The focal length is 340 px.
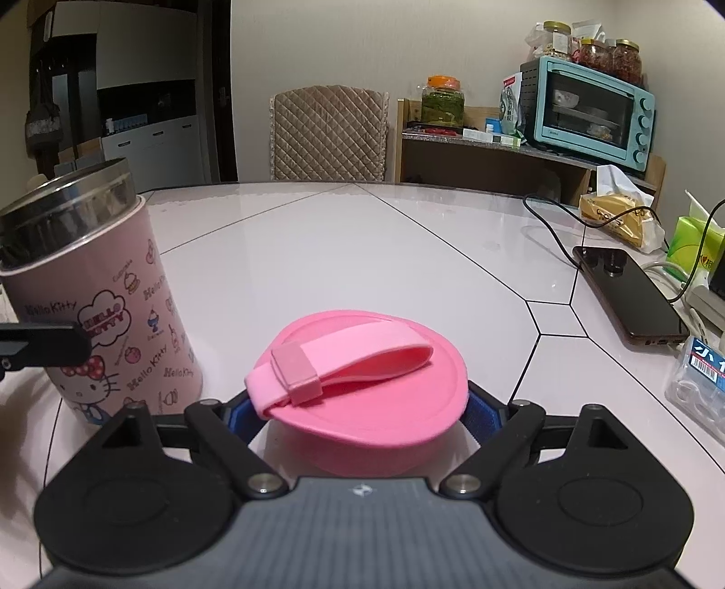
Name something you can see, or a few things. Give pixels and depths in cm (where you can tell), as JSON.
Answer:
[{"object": "chair", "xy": [329, 131], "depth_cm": 103.8}, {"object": "teal oven", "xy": [589, 108], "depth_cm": 73.3}, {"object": "clear box", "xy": [698, 385]}, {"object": "black phone", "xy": [630, 295], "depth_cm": 23.2}, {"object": "pink cap", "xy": [363, 385], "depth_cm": 12.0}]

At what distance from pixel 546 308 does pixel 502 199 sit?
0.317 m

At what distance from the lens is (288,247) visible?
1.054 feet

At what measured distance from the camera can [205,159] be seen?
2.609 m

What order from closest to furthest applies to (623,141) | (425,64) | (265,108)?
(623,141)
(425,64)
(265,108)

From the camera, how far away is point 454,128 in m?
0.911

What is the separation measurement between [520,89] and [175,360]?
114.0 cm

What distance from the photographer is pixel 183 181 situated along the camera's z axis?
7.860 feet

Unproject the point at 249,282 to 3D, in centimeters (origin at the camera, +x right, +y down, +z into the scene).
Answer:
(-9.5, -2.0, 26.8)

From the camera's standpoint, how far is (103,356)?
4.12 inches

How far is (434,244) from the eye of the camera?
13.05 inches

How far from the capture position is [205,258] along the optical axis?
0.996ft

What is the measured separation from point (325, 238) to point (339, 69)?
3.443 ft

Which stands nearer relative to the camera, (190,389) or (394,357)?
(394,357)

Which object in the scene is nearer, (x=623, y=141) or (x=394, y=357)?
(x=394, y=357)

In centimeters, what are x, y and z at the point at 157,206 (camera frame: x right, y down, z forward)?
(-35.0, -16.8, 47.4)

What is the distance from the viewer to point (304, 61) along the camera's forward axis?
3.328 ft

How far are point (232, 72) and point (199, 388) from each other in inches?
56.00
